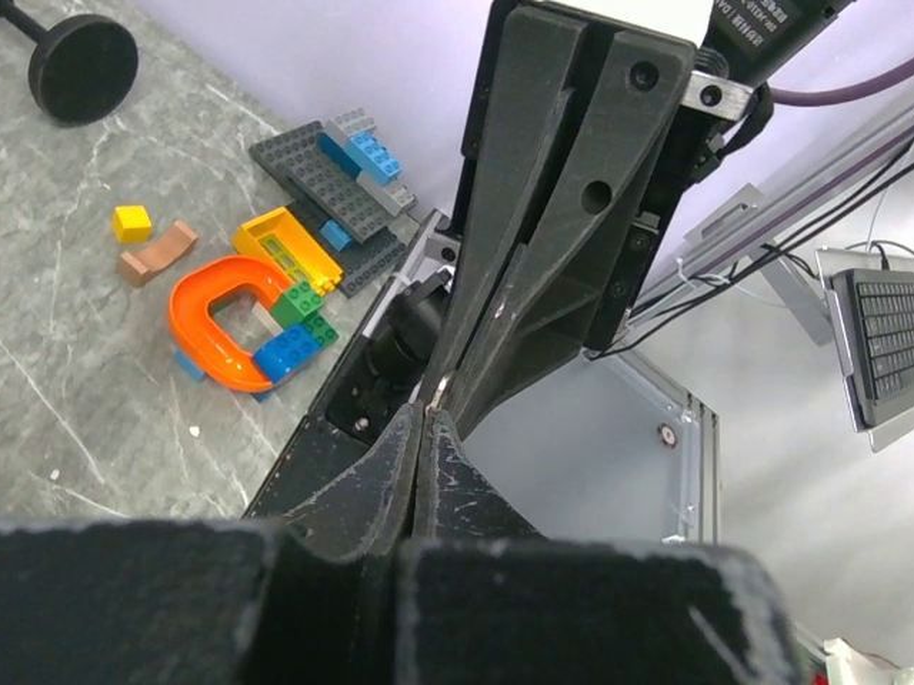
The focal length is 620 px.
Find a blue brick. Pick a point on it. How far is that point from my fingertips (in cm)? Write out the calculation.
Where the fingertips would meet: pixel (427, 418), depth ≈ 14.9 cm
Blue brick: pixel (363, 149), depth ≈ 71.2 cm
Ahead = object depth − fingertip depth = 71.2 − 14.9 = 56.3 cm
Right of the fingertips ≈ -9.7 cm
Down from the fingertips ≈ -24.6 cm
Distance = √(ahead² + right² + down²) = √(56.3² + (-9.7)² + (-24.6)²) = 62.2 cm
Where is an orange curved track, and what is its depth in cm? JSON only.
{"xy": [237, 271], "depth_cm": 58.6}
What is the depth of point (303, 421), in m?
0.590
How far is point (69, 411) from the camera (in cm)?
47.6
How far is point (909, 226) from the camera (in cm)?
83.6
